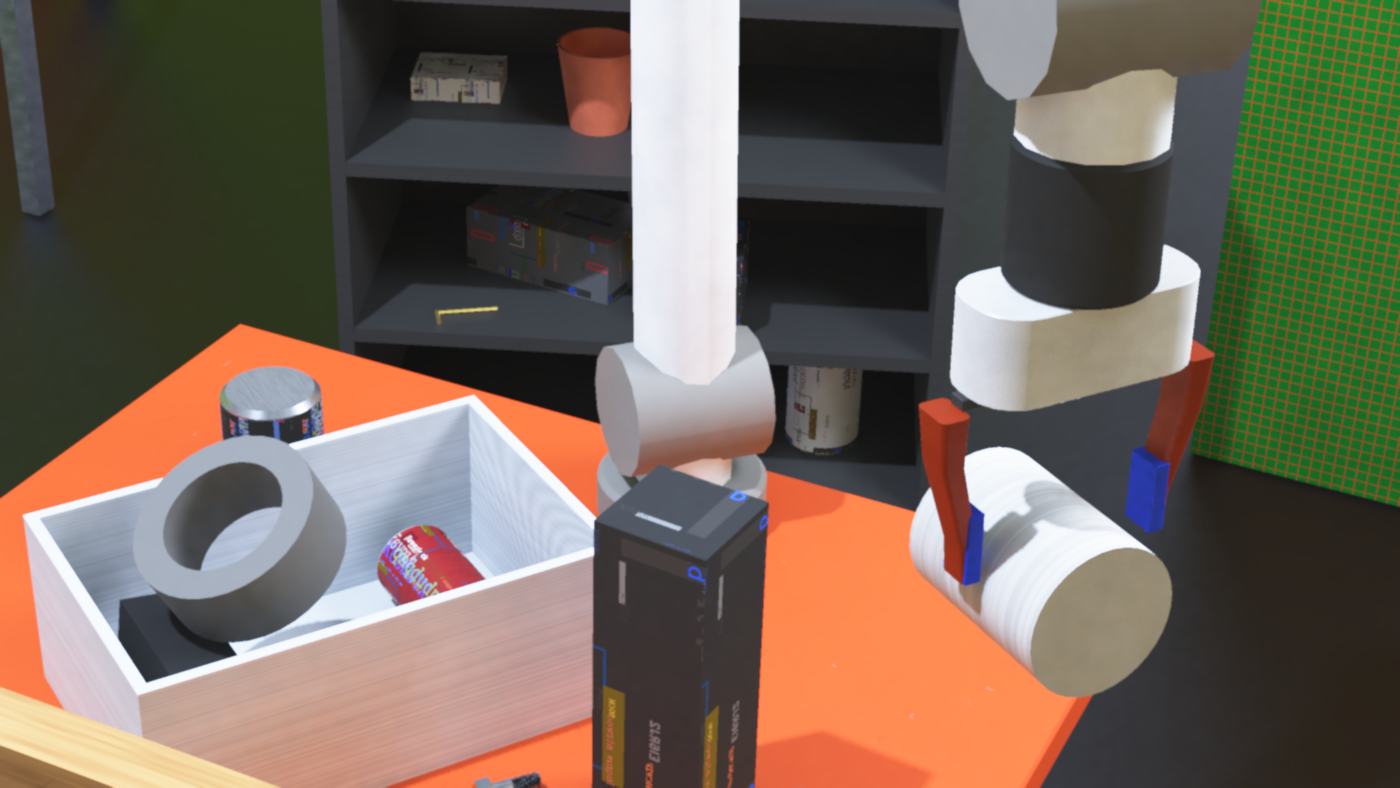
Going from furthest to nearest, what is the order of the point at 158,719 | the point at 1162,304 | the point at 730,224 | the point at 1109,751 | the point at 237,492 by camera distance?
the point at 1109,751 → the point at 730,224 → the point at 237,492 → the point at 158,719 → the point at 1162,304

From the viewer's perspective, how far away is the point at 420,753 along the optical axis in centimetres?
144.4

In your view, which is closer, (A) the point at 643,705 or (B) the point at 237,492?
(A) the point at 643,705

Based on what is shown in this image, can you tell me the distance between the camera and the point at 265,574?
4.549ft

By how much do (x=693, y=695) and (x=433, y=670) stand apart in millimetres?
181

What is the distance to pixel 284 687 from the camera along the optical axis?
1368mm

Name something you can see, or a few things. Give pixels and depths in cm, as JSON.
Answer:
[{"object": "bolt", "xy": [511, 782], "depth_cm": 142.9}]

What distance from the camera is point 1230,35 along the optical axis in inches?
40.41

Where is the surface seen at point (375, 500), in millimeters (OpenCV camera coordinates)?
(-211, 69, 1588)

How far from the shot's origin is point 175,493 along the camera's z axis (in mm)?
1445

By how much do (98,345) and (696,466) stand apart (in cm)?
168.1

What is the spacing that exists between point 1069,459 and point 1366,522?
0.355 meters

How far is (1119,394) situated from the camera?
3103 millimetres

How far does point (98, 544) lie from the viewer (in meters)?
1.492

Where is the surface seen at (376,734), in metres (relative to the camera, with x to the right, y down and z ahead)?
(-0.188, 0.198, 1.419)

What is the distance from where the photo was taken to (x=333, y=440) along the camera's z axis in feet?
5.081

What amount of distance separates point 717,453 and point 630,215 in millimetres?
891

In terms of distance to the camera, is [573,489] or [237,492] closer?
[237,492]
